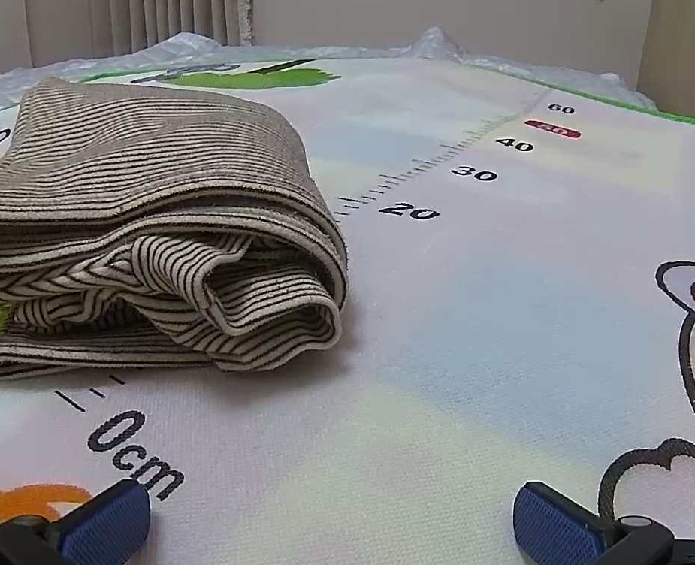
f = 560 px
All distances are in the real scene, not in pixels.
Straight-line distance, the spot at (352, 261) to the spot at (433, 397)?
Roughly 9.4 centimetres in a straight line.
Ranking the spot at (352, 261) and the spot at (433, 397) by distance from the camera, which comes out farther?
The spot at (352, 261), it's more distant.
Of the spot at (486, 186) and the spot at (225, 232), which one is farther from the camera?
The spot at (486, 186).
